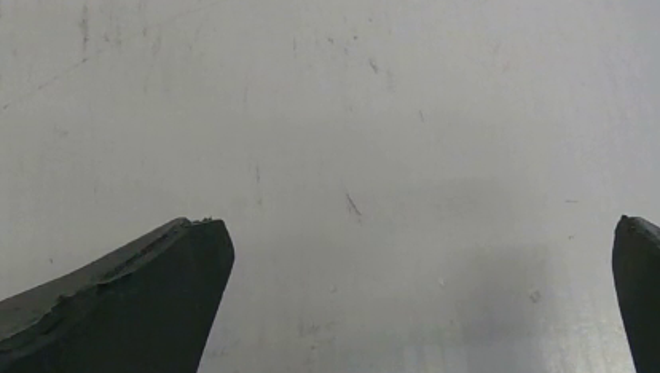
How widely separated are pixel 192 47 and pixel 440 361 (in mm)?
116

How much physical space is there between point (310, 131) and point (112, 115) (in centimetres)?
5.7

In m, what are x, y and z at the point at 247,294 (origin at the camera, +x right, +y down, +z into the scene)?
(-0.021, 0.029, 0.193)

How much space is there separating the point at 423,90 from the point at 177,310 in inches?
4.13

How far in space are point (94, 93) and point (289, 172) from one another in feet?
0.204

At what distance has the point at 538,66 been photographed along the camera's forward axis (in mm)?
204

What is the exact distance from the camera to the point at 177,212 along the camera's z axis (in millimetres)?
200

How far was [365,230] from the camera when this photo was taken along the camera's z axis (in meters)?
0.195

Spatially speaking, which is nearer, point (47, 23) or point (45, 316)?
point (45, 316)

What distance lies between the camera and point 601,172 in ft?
0.639

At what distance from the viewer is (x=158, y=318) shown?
4.78 inches

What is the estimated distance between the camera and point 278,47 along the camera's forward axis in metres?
0.211

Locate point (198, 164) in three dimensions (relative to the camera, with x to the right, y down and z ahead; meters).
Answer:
(-0.037, -0.006, 0.203)

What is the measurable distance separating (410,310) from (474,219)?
3.1cm

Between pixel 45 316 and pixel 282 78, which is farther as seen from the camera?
pixel 282 78

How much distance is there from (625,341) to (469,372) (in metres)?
0.044

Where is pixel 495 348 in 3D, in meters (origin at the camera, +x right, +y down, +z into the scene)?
(0.045, 0.044, 0.185)

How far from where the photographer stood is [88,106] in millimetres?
210

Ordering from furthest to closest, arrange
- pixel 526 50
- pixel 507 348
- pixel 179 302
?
pixel 526 50, pixel 507 348, pixel 179 302

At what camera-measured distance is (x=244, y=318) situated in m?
0.192

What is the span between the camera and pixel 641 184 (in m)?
0.193

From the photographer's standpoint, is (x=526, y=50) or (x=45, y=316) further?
(x=526, y=50)

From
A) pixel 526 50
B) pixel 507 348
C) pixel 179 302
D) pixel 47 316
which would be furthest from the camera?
pixel 526 50
